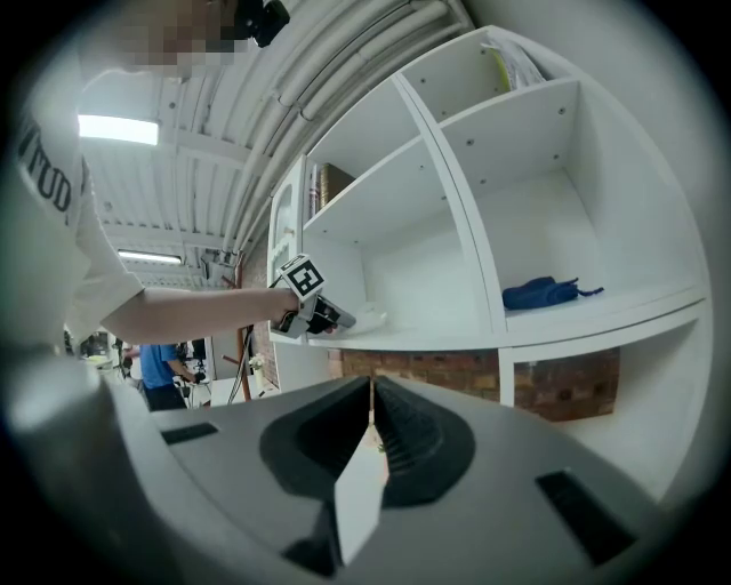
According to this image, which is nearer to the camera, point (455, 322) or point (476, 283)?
point (476, 283)

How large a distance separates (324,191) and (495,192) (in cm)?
46.8

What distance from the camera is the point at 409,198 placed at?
378 mm

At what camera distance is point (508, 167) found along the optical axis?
0.259 m

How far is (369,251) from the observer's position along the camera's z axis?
0.609 meters

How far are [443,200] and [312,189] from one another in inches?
15.98

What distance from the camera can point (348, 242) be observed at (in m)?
0.586

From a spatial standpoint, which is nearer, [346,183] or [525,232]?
[525,232]

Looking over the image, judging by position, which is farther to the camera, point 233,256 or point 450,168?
point 233,256

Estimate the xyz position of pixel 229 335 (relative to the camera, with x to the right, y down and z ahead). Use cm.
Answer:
(-195.3, 61.5, 197.8)

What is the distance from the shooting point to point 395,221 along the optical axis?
47.6 cm

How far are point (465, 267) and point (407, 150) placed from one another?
0.295m

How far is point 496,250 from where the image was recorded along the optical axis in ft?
1.118

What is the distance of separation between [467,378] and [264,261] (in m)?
2.158

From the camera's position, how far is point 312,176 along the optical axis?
0.514 metres

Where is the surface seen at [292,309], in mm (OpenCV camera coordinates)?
(-156, 36, 334)

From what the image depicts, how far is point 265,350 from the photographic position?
1693 millimetres

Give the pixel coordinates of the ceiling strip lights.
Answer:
[120, 129]
